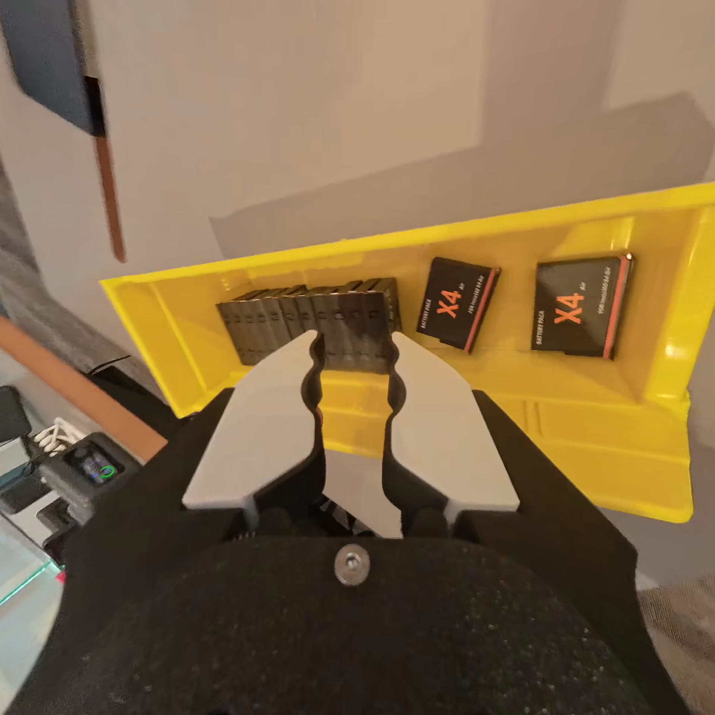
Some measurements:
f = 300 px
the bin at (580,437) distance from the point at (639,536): 17.7 centimetres
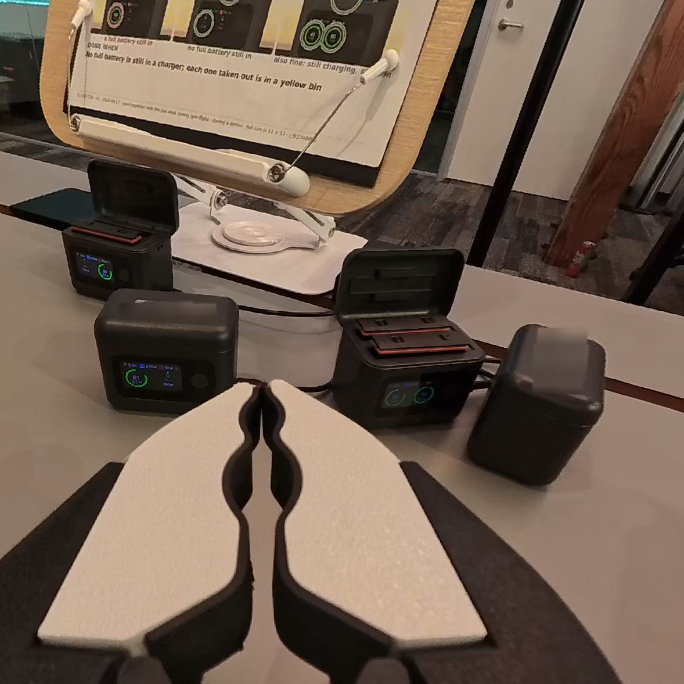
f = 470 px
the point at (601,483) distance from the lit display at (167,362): 25.1 centimetres
